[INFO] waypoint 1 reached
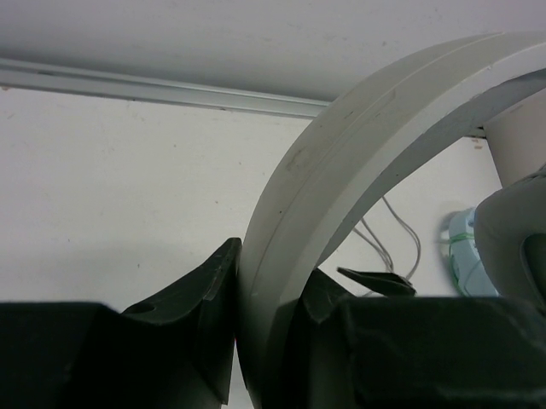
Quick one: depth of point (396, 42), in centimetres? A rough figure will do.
The distance from the camera to point (396, 42) is 57 cm.
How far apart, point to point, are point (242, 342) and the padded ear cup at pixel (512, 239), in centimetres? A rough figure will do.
As the crow flies, point (242, 342) to the padded ear cup at pixel (512, 239) is 15 cm.
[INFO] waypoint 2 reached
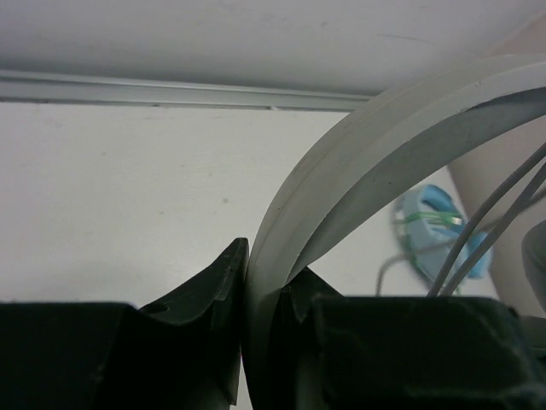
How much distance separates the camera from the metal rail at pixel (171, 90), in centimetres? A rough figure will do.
Looking through the camera, the metal rail at pixel (171, 90) is about 54 cm away.
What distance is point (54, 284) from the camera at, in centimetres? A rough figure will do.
From the viewpoint of this photo, point (54, 284) is 37 cm away.
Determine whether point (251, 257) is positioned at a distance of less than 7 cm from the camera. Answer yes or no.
no
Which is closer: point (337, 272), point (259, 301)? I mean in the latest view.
Between point (337, 272) and point (259, 301), the one closer to the camera is point (259, 301).
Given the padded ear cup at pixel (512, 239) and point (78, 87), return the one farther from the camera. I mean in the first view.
Between the padded ear cup at pixel (512, 239) and point (78, 87), the object deeper in the scene is point (78, 87).
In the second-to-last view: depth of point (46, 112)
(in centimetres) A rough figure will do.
Point (46, 112) sits 45 cm from the camera.
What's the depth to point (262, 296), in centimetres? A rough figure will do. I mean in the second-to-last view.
From the look of it, point (262, 296) is 9 cm from the camera.
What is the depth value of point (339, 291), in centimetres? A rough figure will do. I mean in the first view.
The range from the camera to point (339, 291) is 8 cm.
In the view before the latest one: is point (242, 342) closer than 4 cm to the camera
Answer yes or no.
no
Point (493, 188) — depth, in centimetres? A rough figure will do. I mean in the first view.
Measured from the camera, point (493, 188) is 80 cm away.
